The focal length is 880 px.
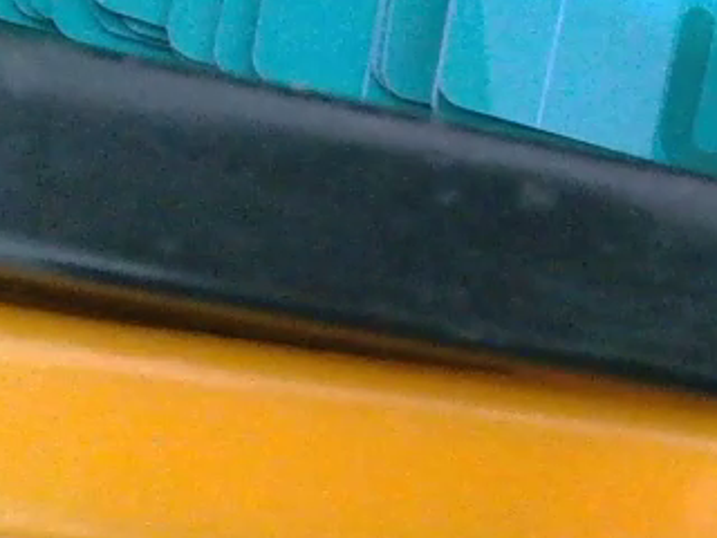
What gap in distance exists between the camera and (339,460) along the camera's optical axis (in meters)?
0.04

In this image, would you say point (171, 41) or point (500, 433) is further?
point (171, 41)

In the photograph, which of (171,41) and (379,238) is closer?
(379,238)

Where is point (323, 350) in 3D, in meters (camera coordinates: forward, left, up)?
(0.040, 0.001, -0.004)

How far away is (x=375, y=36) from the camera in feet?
0.31

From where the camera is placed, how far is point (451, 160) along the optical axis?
0.118 ft

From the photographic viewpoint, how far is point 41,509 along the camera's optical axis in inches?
1.57

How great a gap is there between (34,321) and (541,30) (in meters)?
0.07

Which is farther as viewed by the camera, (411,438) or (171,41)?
(171,41)

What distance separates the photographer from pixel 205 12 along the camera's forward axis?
0.10 m

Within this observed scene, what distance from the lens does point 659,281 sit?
0.04 metres

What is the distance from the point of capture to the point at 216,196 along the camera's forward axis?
0.120ft

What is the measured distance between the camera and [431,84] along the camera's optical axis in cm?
9.7

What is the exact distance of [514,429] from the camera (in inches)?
1.51

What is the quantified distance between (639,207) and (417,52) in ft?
0.21

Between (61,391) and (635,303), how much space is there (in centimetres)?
2.5

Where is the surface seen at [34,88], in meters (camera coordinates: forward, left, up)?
(0.037, 0.013, 0.007)

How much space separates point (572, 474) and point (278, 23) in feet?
0.23

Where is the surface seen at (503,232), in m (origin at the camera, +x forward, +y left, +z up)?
(0.036, -0.006, 0.002)
